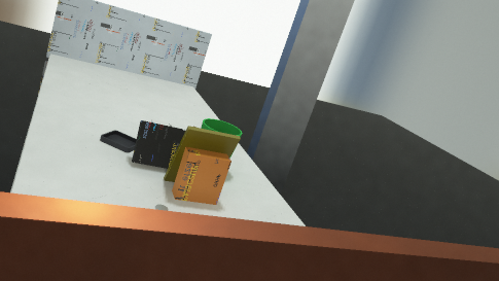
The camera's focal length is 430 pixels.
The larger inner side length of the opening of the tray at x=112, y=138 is 68 millimeters.
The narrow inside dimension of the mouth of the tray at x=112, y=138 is 56 millimeters.
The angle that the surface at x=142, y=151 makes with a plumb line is 23°.
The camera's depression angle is 17°.
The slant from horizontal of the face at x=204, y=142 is 69°.
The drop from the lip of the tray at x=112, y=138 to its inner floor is 8 millimeters.
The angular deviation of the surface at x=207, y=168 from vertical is 0°.
